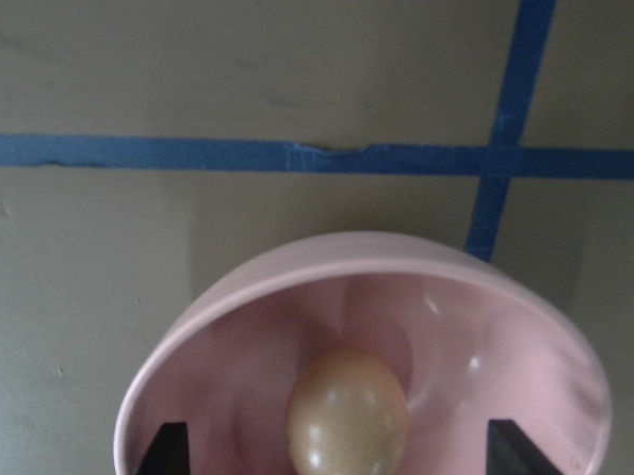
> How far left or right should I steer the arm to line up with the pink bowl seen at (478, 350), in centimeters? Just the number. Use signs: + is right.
+4.8
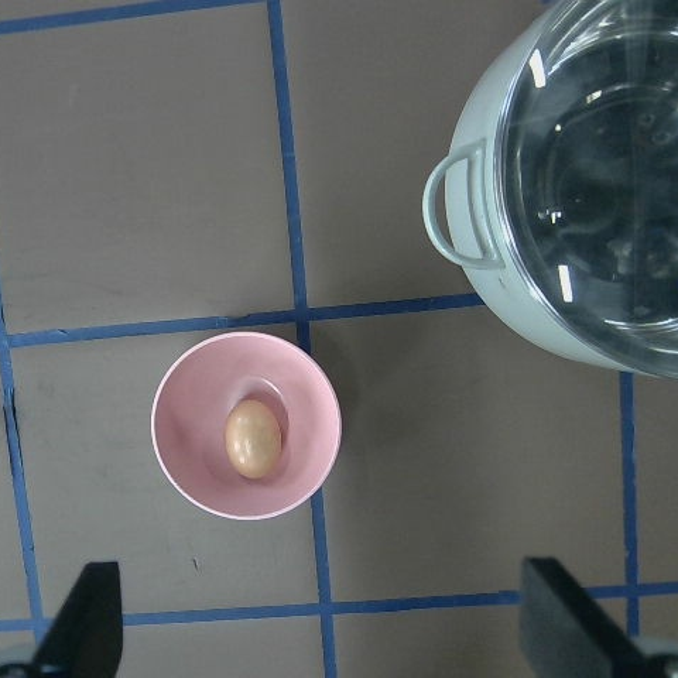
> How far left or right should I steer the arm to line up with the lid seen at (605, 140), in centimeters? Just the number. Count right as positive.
+21.2
